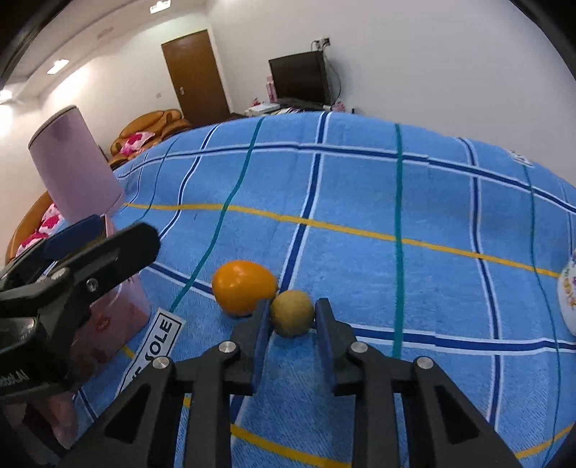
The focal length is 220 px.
From the lens, the orange fruit @ column 243, row 288 is about 0.128 metres away.
Looking at the small brownish-green round fruit @ column 292, row 315 and the blue checked cloth @ column 359, row 201, the camera sits closer to the small brownish-green round fruit.
The distance separating the orange fruit @ column 243, row 288 and the small brownish-green round fruit @ column 292, row 315 is roughly 0.035 metres.
The spot at column 221, row 84 and the blue checked cloth @ column 359, row 201 are 4.467 metres apart.
From the viewpoint of this photo, the box @ column 119, row 317 is 0.117 metres away.
